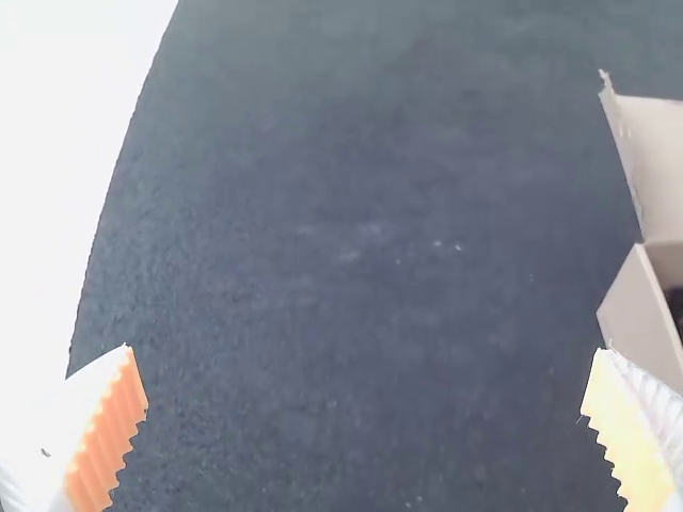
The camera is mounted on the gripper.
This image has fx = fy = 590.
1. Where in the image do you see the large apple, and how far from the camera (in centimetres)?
Can't see any large apple
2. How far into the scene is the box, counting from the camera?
About 35.4 centimeters
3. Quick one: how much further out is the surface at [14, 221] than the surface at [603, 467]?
About 13.2 centimeters
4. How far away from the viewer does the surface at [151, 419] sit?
About 36.3 centimeters
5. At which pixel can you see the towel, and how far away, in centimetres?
No towel in this image
